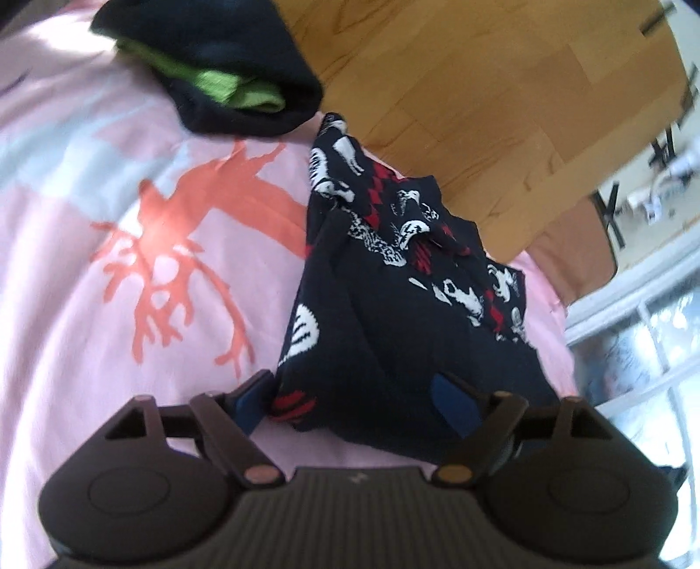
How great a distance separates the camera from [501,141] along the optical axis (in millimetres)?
413

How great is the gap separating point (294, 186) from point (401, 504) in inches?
10.28

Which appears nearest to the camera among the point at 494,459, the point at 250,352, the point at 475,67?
the point at 494,459

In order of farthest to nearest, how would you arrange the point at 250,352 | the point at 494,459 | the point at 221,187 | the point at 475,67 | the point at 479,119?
the point at 479,119, the point at 475,67, the point at 221,187, the point at 250,352, the point at 494,459

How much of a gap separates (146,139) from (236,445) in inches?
8.80

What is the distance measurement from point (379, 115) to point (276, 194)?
0.810 feet

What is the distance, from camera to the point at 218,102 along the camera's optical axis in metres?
0.213

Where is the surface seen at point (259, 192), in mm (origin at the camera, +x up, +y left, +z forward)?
(81, 75, 234)

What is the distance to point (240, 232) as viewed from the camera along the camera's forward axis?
203 mm

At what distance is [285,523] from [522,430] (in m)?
0.071

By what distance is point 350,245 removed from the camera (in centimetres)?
25.4

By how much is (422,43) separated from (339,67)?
0.365ft

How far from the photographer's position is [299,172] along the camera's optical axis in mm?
280

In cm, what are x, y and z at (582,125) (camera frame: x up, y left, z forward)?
(26.9, -35.4, 36.4)

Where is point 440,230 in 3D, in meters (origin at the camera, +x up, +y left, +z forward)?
(0.072, -0.090, 0.338)

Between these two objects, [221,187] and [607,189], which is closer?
[221,187]

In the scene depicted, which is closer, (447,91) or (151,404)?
(151,404)

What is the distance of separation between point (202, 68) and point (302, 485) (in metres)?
0.291

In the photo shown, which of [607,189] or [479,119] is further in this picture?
[607,189]

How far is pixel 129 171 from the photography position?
16.0 centimetres

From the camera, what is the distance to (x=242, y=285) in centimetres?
18.5

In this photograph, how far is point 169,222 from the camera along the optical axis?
0.168 meters

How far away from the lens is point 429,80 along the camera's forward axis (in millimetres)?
350
